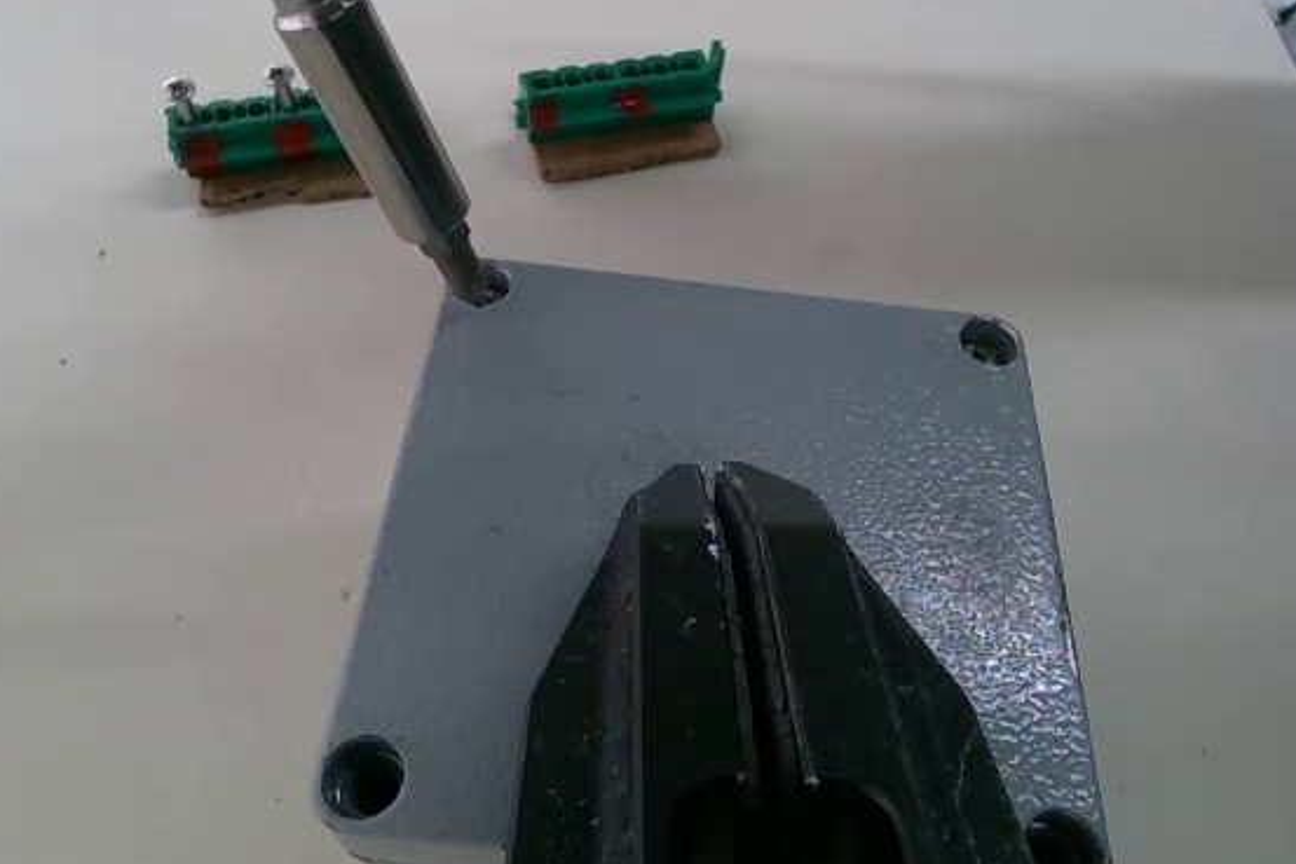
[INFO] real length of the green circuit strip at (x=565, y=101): 2 in
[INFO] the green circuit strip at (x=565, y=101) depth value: 8 in
